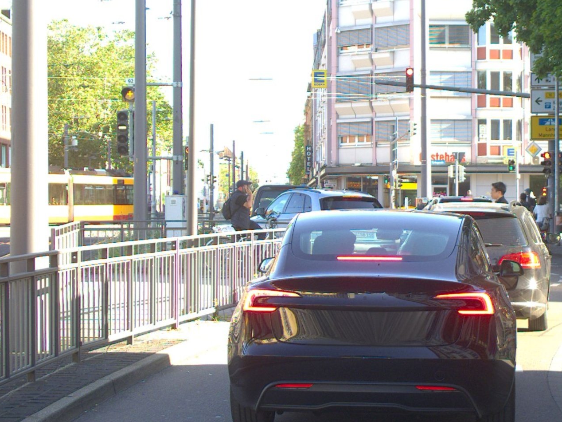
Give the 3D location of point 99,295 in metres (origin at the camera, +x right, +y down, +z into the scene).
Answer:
(-1.55, 0.72, 13.04)

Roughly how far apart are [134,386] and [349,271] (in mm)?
3408

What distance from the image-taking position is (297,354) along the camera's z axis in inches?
360

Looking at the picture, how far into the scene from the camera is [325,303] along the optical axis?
8.98 m

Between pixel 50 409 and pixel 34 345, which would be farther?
pixel 34 345

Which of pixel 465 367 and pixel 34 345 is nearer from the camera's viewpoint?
pixel 465 367

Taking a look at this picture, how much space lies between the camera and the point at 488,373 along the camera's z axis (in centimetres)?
893

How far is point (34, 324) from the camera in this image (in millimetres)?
11100

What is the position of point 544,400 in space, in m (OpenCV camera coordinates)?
(2.01, 1.44, 11.53)

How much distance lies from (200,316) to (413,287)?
7.11 metres

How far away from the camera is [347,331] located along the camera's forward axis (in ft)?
29.6

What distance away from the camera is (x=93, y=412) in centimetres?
1065

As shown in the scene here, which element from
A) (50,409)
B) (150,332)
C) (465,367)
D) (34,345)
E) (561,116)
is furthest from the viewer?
(561,116)

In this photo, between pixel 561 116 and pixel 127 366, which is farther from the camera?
pixel 561 116

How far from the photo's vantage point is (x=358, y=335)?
29.5 feet

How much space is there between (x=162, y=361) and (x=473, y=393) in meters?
4.55

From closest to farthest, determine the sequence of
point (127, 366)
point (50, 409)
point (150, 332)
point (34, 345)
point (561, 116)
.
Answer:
1. point (50, 409)
2. point (34, 345)
3. point (127, 366)
4. point (150, 332)
5. point (561, 116)

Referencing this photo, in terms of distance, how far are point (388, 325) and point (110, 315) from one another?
15.8ft

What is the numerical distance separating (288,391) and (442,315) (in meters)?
1.02

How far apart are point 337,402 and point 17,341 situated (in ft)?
9.13

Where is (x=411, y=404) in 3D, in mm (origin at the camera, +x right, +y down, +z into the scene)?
(769, 1132, 8940)

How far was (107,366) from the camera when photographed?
41.2ft

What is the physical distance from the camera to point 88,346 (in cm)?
1275
